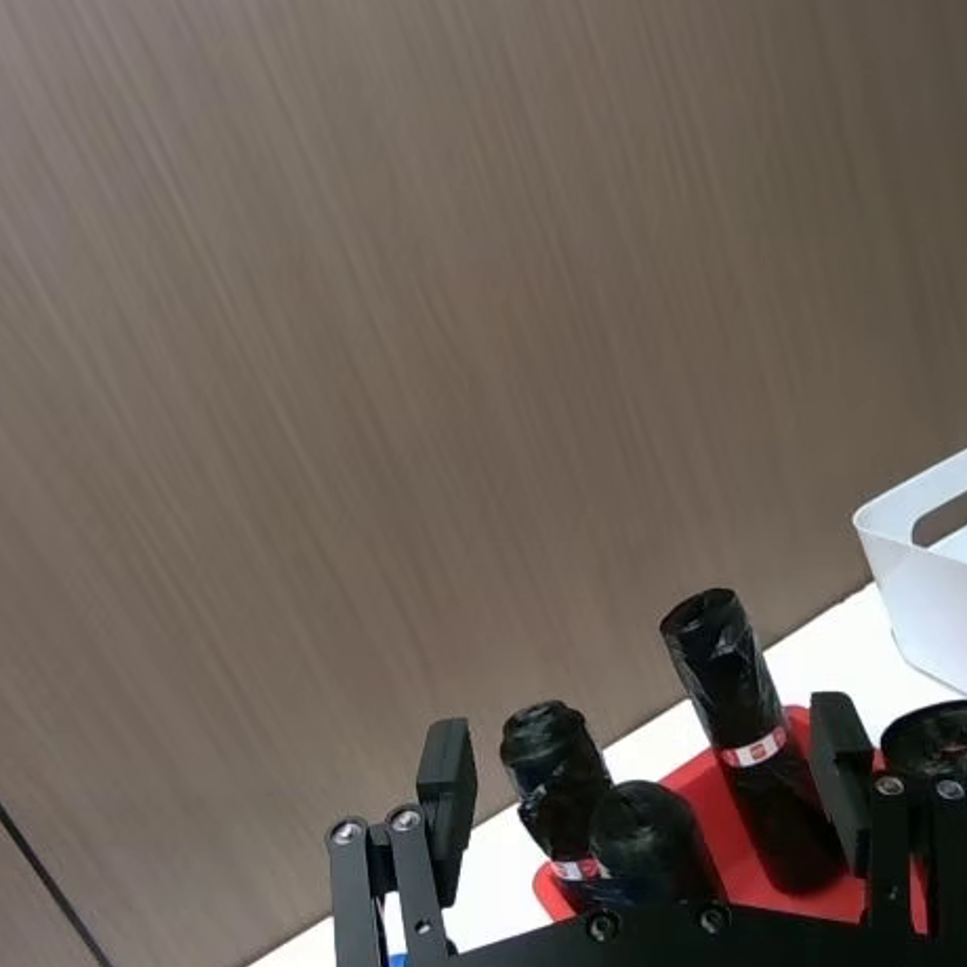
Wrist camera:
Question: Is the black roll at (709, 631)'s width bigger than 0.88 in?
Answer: Yep

